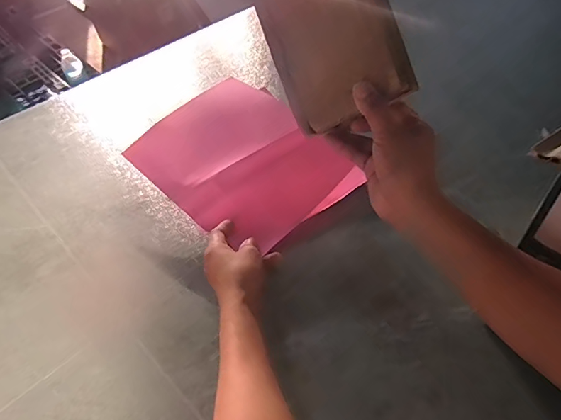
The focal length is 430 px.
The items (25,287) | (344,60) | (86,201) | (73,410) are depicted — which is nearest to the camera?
(344,60)

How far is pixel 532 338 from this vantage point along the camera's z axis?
30.8cm

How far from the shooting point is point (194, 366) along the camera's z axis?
0.443 meters

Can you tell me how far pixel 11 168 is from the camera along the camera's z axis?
67.3cm

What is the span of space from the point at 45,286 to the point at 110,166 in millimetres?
201

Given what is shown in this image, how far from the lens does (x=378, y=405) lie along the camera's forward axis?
0.401 m

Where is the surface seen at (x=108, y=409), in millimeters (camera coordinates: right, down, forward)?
(-169, 196, 422)

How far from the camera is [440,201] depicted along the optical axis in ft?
1.087

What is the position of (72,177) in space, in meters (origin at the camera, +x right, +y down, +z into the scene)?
(-0.311, -0.049, 0.645)

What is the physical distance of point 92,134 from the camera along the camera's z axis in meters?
0.698

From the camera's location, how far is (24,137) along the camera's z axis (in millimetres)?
714

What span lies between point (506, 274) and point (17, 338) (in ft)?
1.643

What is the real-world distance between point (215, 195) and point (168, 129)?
5.57 inches

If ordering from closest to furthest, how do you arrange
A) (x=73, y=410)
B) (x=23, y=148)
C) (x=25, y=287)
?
(x=73, y=410) < (x=25, y=287) < (x=23, y=148)

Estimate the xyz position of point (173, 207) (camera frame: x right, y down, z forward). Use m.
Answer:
(-0.145, -0.004, 0.581)

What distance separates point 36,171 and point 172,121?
23.3 cm

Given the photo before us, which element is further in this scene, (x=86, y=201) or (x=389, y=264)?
(x=86, y=201)

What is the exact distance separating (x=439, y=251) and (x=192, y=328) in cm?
27.7

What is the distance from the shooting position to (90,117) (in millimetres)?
725

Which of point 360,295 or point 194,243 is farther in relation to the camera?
point 194,243

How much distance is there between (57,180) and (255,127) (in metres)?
0.314

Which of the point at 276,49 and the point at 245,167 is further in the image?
the point at 245,167

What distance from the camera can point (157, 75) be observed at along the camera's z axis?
0.743 metres
